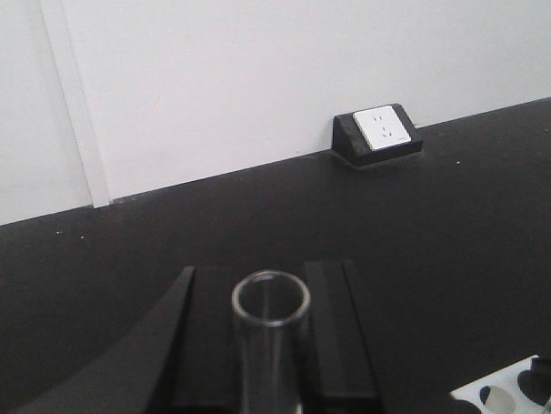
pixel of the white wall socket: (378, 128)
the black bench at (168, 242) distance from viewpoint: 24.8 in.
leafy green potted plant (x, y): No leafy green potted plant in view.
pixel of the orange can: Not in frame.
